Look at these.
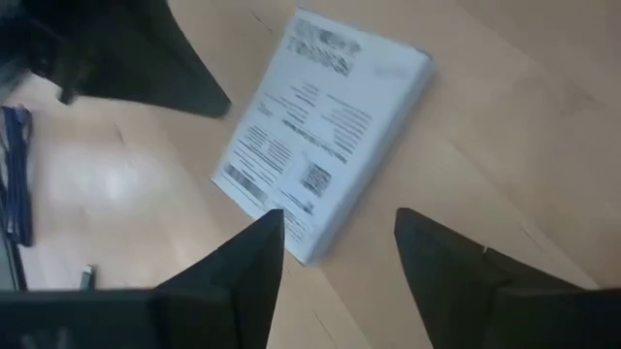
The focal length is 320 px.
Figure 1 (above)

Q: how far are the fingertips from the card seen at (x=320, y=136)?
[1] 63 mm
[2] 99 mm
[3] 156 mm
[1] 63 mm
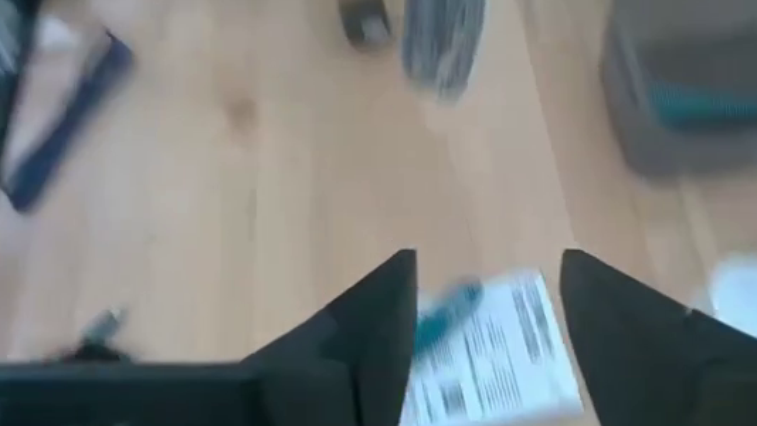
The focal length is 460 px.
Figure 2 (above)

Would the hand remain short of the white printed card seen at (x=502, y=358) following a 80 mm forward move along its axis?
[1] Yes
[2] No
[1] Yes
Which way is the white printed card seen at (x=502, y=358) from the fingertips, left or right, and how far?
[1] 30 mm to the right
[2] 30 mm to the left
[1] 30 mm to the right
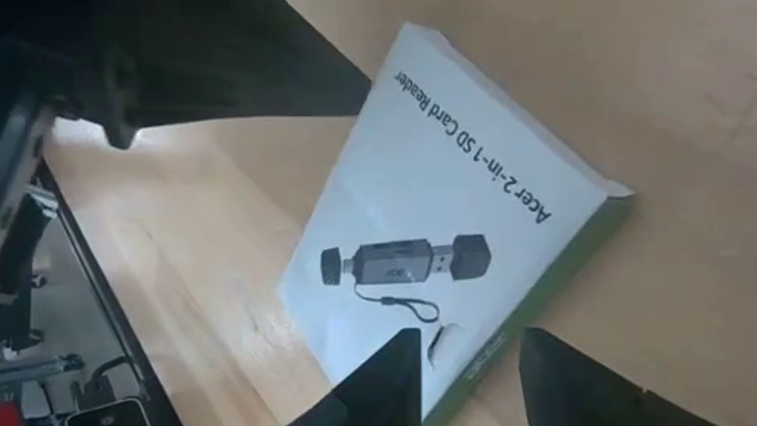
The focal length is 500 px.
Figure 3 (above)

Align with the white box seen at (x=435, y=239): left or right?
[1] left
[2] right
[1] left
